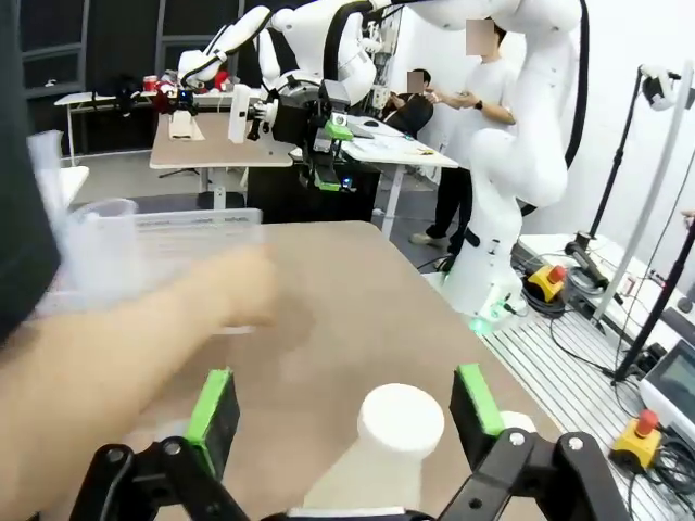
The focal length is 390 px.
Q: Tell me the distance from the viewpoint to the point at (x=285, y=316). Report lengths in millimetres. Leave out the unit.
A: 556
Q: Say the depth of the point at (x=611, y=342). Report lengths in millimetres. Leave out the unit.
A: 830
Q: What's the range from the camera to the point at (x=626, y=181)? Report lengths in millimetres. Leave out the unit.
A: 2088
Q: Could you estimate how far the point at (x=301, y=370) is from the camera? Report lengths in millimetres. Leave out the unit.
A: 471
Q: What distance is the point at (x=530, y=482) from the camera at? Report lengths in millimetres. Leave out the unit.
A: 90
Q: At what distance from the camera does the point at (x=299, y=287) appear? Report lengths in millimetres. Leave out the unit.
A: 626
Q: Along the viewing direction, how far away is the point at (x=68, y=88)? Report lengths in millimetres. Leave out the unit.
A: 3170
